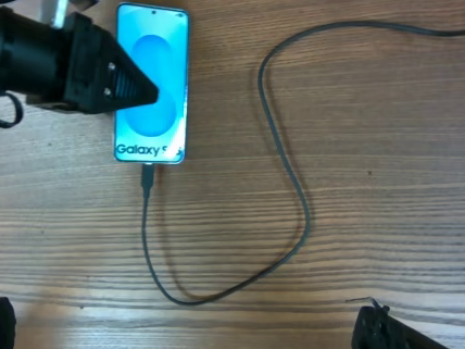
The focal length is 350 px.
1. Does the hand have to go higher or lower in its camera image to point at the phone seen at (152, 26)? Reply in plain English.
In the wrist camera image, pointing straight at the phone seen at (152, 26) requires the gripper to move up.
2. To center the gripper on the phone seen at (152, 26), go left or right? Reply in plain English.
In this image, the phone seen at (152, 26) sits on the gripper's left.
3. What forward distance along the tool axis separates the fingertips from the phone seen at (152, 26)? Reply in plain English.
Looking down the gripper's axis, the fingertips are behind the phone seen at (152, 26) by 29.7 centimeters.
